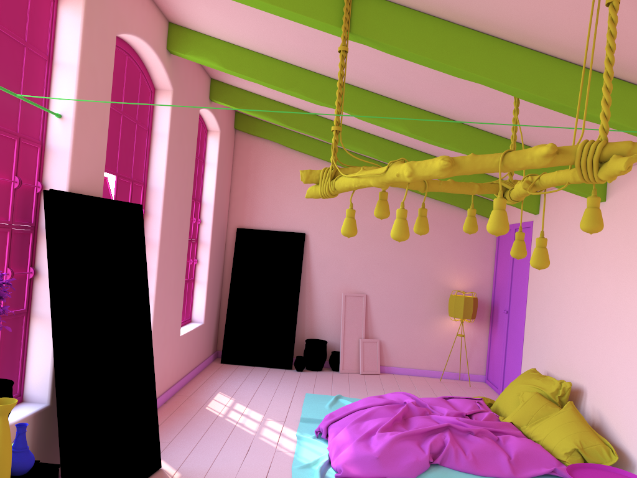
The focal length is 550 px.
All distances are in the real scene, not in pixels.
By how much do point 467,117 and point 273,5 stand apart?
243 cm

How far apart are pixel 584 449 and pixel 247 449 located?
118 inches

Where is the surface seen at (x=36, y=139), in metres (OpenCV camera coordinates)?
(-1.95, -0.73, 3.81)

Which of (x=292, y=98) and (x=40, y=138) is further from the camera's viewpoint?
(x=292, y=98)

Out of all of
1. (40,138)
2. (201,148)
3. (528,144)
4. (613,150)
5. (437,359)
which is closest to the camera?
(613,150)

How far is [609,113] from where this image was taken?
242 cm

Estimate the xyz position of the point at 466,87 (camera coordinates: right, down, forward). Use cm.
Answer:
(121, -129, 451)

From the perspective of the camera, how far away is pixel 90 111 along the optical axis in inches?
161

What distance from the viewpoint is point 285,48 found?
5.14 meters

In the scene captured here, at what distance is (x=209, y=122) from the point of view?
8.04 metres

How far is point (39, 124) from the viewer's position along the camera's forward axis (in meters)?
3.83

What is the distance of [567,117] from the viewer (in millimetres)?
4383

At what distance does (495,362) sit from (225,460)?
17.1ft

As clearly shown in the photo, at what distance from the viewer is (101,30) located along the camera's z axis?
4.16 m

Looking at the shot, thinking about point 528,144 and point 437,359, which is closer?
point 528,144

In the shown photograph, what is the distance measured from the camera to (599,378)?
5.25 meters

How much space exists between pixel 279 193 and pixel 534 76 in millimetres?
6125

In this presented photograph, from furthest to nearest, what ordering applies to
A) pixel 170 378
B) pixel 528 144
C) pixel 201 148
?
1. pixel 201 148
2. pixel 170 378
3. pixel 528 144

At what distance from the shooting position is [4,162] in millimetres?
3471

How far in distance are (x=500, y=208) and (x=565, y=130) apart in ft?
8.59

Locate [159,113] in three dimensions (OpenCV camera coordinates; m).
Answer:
(-1.71, -1.42, 5.94)

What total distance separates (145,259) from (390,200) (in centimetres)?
530

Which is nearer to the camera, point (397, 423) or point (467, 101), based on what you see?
point (467, 101)
